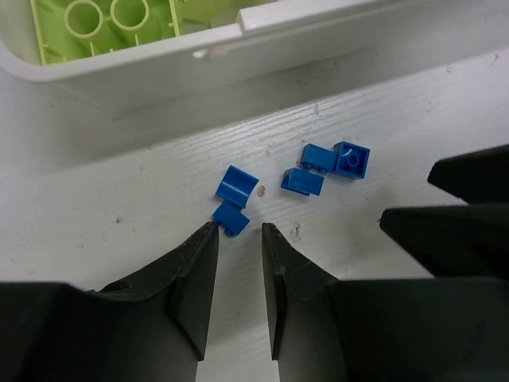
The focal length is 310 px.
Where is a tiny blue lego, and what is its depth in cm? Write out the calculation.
Pixel: (299, 181)
Edge pixels: (283, 175), (322, 188)
Span in the image = sqrt((322 - 283)^2 + (188 - 175)^2) = 41 px
Actual span: about 2.0 cm
Distance from the camera = focal length * actual span / span in the image = 310 * 2.0 / 41 = 15.1 cm
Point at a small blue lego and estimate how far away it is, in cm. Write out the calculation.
Pixel: (316, 158)
Edge pixels: (302, 154), (335, 163)
Span in the image = sqrt((335 - 302)^2 + (163 - 154)^2) = 34 px
Actual span: about 1.8 cm
Distance from the camera = focal length * actual span / span in the image = 310 * 1.8 / 34 = 16.4 cm
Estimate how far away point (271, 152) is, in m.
0.160
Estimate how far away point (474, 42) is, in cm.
17.9
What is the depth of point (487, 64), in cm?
18.1
